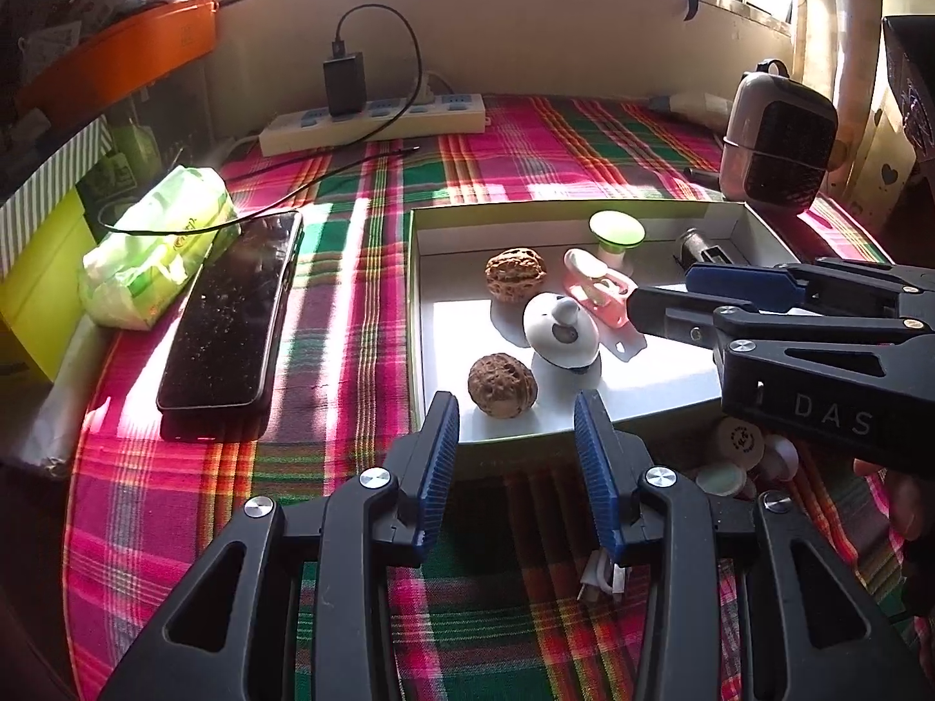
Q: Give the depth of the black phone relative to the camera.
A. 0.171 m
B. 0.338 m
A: A. 0.171 m
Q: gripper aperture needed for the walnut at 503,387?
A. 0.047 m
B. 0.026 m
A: B. 0.026 m
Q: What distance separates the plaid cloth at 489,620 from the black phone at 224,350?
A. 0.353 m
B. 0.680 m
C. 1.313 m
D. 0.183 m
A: D. 0.183 m
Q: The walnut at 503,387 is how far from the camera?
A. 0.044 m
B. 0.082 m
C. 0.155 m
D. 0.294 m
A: C. 0.155 m
